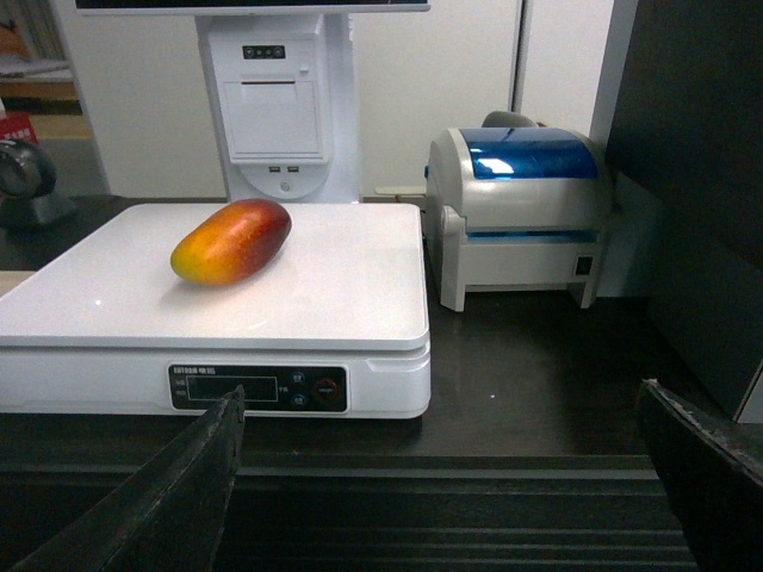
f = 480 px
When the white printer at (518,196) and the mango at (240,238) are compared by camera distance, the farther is the white printer.
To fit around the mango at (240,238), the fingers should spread 6cm.
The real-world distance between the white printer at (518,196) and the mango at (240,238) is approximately 27cm.
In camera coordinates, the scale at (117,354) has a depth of 35cm.
